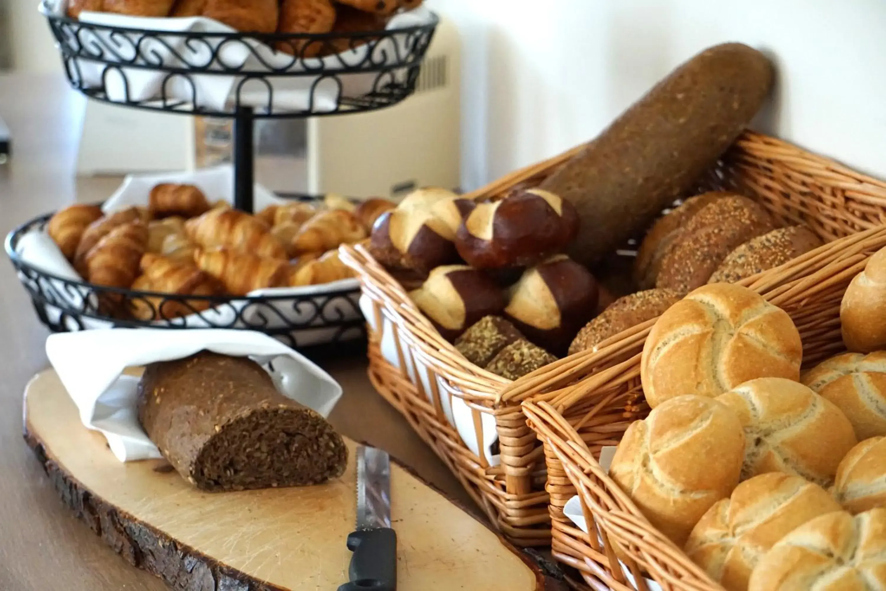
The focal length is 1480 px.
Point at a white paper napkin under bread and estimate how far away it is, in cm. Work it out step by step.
Location: (144, 347)
Edges: (59, 376), (328, 374)
Span in pixels = √((328 − 59)² + (376 − 374)²) = 269 px
Real span ≈ 19.6 cm
Distance = focal length × real span / span in pixels = 1480 × 19.6 / 269 = 107.8 cm
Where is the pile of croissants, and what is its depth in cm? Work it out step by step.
Location: (205, 247)
Edges: (65, 255), (392, 207)
Span in pixels = √((392 − 65)² + (255 − 207)²) = 331 px
Real span ≈ 29.1 cm
Distance = focal length × real span / span in pixels = 1480 × 29.1 / 331 = 130.1 cm
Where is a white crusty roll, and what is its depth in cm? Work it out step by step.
Location: (718, 344)
Edges: (641, 363), (794, 326)
Span in pixels = √((794 − 641)² + (363 − 326)²) = 157 px
Real span ≈ 9.4 cm
Distance = focal length × real span / span in pixels = 1480 × 9.4 / 157 = 88.6 cm
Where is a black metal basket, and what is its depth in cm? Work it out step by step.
Location: (205, 312)
Edges: (21, 283), (364, 325)
Span in pixels = √((364 − 21)² + (325 − 283)²) = 346 px
Real span ≈ 28.5 cm
Distance = focal length × real span / span in pixels = 1480 × 28.5 / 346 = 121.9 cm
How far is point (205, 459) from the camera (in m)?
1.01
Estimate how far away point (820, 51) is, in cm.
109.4
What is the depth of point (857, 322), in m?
0.93
